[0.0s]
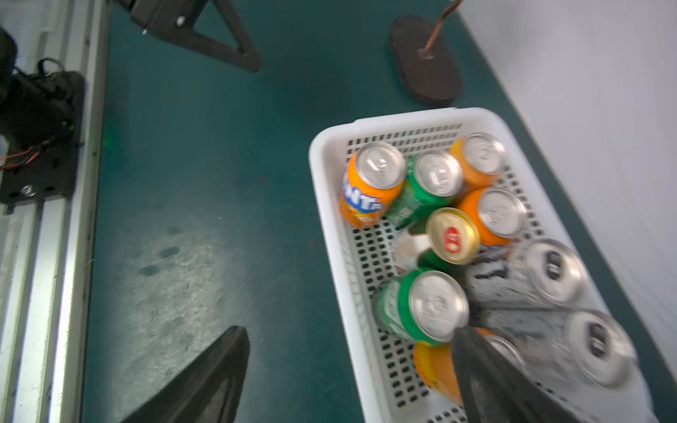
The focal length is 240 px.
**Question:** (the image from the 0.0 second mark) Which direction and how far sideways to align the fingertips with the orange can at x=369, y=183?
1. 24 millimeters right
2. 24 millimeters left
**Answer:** 1

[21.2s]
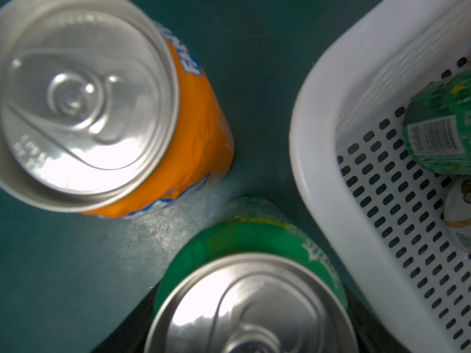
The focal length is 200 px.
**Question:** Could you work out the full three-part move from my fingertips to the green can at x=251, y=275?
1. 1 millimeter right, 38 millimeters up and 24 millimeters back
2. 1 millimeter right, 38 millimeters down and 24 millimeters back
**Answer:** 1

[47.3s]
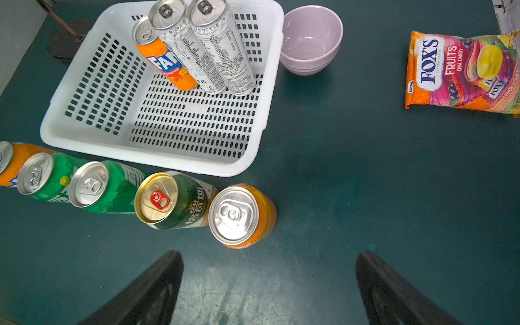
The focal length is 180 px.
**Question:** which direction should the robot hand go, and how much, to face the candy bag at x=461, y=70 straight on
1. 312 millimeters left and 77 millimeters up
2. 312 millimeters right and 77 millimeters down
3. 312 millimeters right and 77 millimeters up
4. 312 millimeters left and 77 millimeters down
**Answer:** 3

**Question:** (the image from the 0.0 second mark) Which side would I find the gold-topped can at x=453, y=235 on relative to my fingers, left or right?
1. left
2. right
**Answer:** 2

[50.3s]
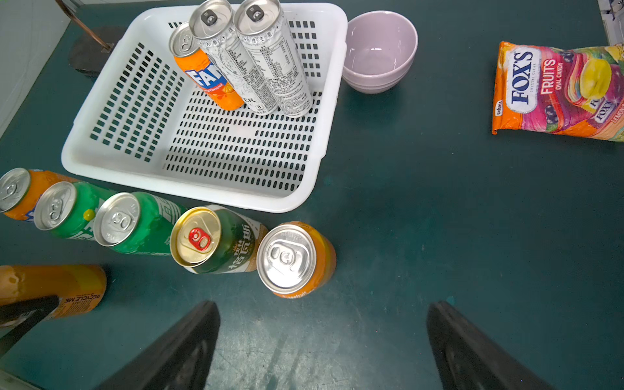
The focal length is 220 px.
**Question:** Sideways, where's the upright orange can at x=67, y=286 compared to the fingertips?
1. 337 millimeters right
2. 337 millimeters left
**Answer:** 2

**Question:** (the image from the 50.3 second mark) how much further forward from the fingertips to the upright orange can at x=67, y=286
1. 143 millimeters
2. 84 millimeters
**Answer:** 1

